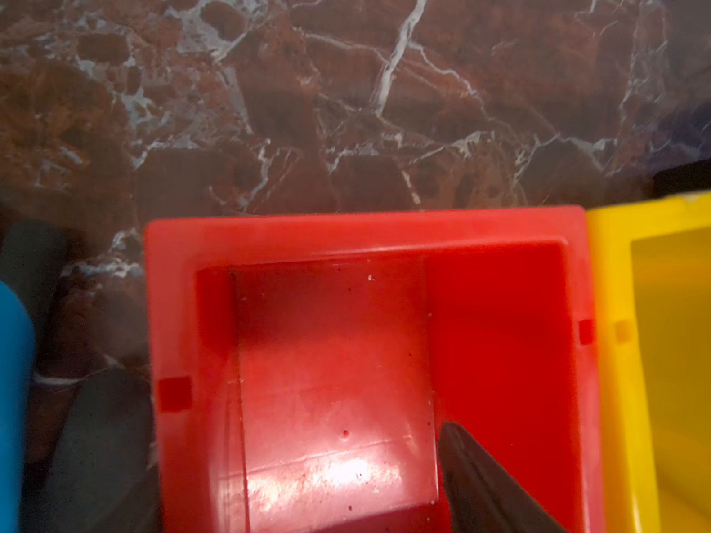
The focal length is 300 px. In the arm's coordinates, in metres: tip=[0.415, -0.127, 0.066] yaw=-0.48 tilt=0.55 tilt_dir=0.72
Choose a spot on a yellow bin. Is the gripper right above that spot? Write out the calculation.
Yellow bin: at (672, 250)
Going straight down, the gripper lands at: (300, 382)
Offset right in the image ≈ 0.122 m
Offset up in the image ≈ 0.056 m
Image right, in the arm's axes = (cos(yaw), sin(yaw)) = (cos(-0.48), sin(-0.48)) = (0.887, -0.462)
Image up, in the arm's axes = (-sin(yaw), cos(yaw)) = (0.462, 0.887)
Move = offset right * image right + offset up * image up = 0.122 * (0.887, -0.462) + 0.056 * (0.462, 0.887) = (0.134, -0.007) m
Target = tip + move = (0.415, -0.127) + (0.134, -0.007) = (0.549, -0.134) m
Distance to move = sqrt(0.134^2 + (-0.007)^2) = 0.134 m
Lined up (within 0.02 m)? 0.134 >= 0.02, so no
